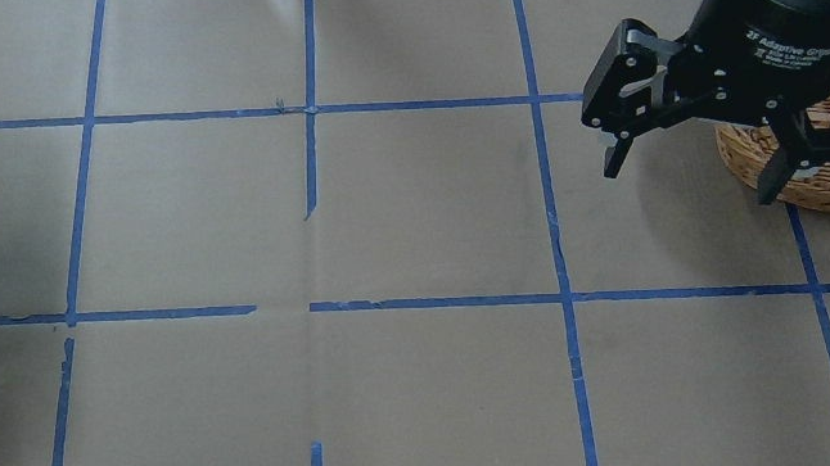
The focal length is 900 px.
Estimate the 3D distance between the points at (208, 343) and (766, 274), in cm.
54.4
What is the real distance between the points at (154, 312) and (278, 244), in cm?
14.2
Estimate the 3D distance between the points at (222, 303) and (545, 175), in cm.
36.1
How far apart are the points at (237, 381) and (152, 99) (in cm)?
34.9
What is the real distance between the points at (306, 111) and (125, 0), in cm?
27.1
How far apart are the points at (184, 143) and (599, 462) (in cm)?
53.5
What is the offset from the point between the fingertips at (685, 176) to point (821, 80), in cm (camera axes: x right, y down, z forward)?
1.2, -2.6, -12.3
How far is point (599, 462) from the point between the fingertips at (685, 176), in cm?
33.4
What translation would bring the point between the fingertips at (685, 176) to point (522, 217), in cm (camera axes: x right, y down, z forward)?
-1.0, -1.6, 35.5
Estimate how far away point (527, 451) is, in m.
0.814
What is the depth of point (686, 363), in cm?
83.9
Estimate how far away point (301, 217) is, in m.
0.928
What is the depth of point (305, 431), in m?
0.831
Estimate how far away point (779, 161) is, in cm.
52.3
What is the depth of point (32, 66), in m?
1.033
